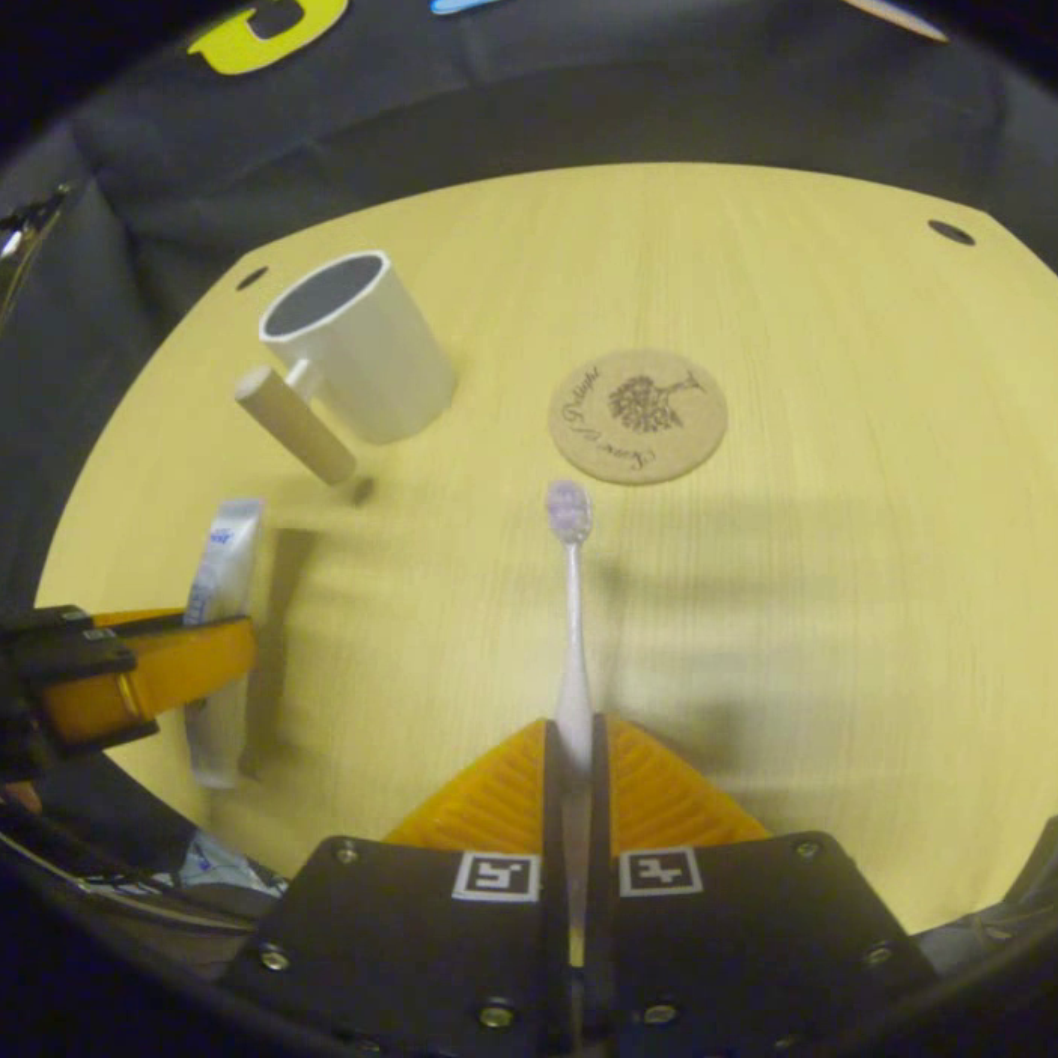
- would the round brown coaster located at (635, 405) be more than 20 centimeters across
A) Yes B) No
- B
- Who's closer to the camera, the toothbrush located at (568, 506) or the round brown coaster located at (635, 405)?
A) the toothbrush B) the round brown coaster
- A
